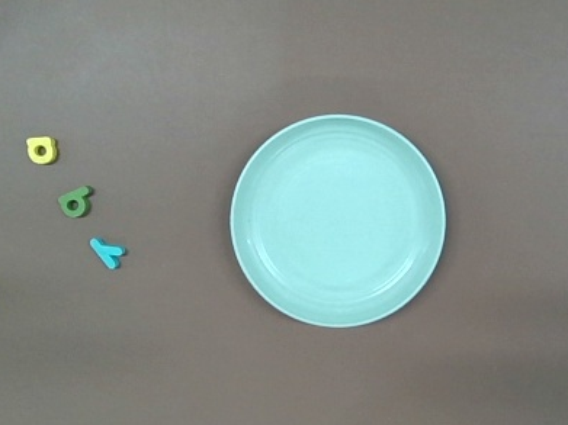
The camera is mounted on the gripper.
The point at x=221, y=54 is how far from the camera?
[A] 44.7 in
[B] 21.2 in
[B]
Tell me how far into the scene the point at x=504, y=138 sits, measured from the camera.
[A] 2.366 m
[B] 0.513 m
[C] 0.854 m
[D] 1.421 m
[B]
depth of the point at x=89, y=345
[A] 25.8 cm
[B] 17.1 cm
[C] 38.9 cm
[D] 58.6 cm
[D]
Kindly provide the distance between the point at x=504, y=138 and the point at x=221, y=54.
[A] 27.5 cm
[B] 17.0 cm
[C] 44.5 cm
[A]
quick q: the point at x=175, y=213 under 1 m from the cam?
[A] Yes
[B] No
[A]
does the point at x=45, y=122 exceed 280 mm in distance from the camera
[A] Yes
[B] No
[A]
